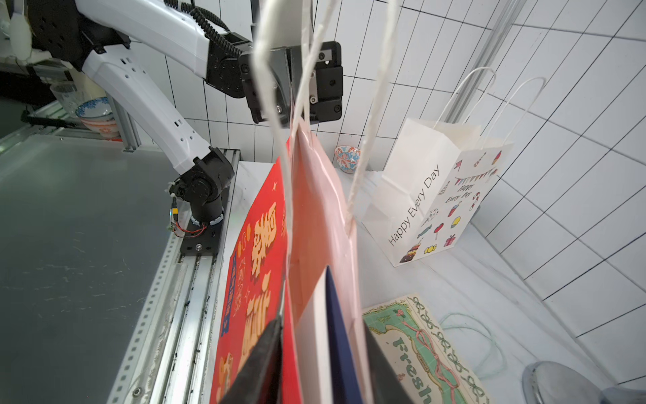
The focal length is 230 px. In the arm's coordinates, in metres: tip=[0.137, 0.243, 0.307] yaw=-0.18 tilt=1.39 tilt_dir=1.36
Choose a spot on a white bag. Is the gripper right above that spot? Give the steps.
White bag: pixel (436, 182)
Spot straight below the gripper: below the picture
Offset right in the picture: about 0.231 m
Offset up in the picture: about 0.294 m
Picture right, in the arm's axes = (cos(yaw), sin(yaw)) = (cos(-0.18), sin(-0.18)) = (0.984, -0.179)
Picture up, in the arm's axes = (-sin(yaw), cos(yaw)) = (0.179, 0.984)
Move = offset right * picture right + offset up * picture up = 0.231 * (0.984, -0.179) + 0.294 * (0.179, 0.984) = (0.280, 0.248) m
Goal = tip + move = (0.137, 0.243) + (0.280, 0.248) = (0.417, 0.491) m
Length of the move = sqrt(0.280^2 + 0.248^2) = 0.374 m
Lined up (within 0.02 m)? 0.374 >= 0.02, so no
